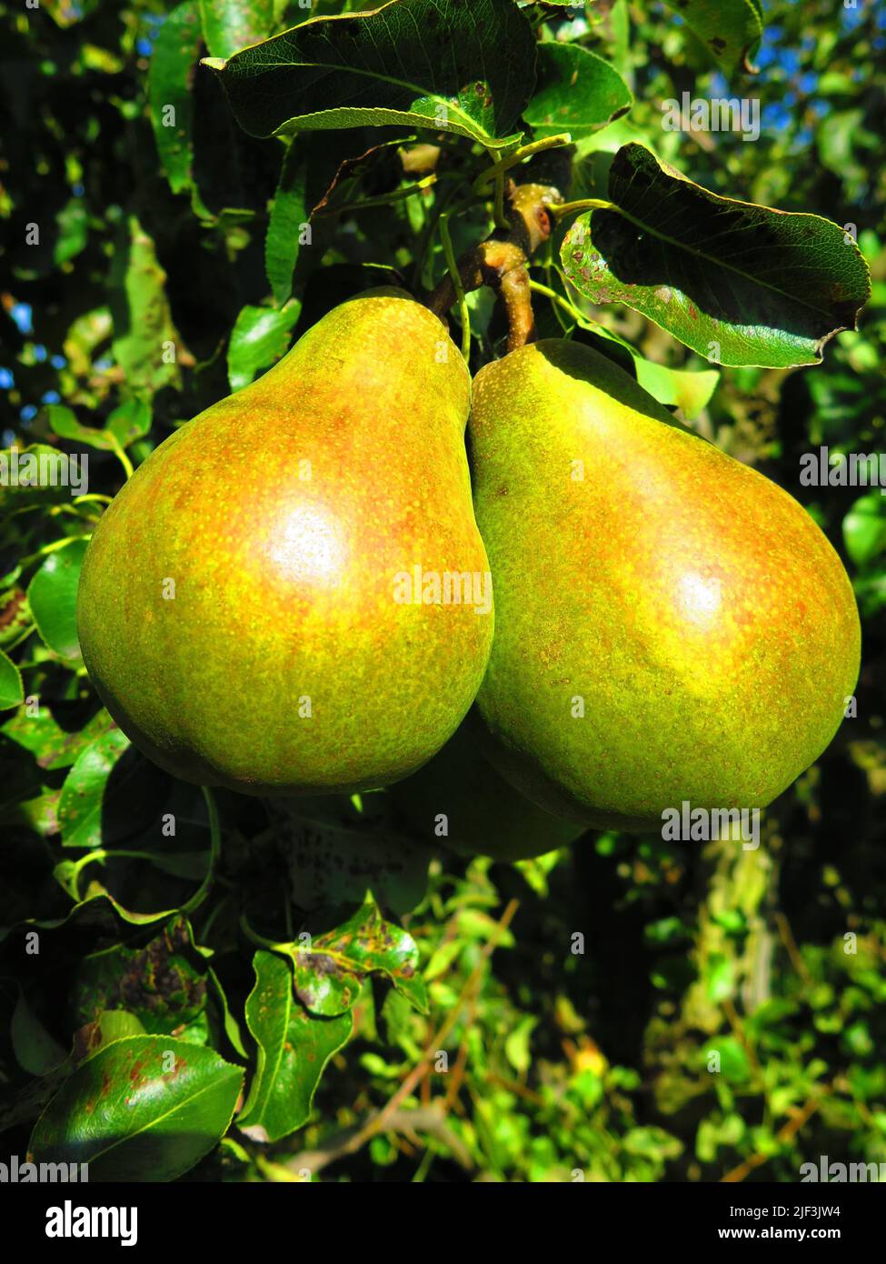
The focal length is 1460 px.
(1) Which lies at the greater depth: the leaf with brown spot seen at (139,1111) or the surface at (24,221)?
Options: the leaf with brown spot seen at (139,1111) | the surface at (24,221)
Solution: the surface at (24,221)
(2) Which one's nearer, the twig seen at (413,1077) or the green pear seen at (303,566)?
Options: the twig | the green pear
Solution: the green pear
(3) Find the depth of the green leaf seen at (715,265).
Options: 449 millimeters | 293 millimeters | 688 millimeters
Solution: 293 millimeters
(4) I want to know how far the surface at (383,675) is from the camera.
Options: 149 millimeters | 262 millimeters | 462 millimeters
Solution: 262 millimeters
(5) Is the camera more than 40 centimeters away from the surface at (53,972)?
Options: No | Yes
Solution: No
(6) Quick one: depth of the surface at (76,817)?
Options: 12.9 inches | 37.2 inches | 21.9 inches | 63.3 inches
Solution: 12.9 inches
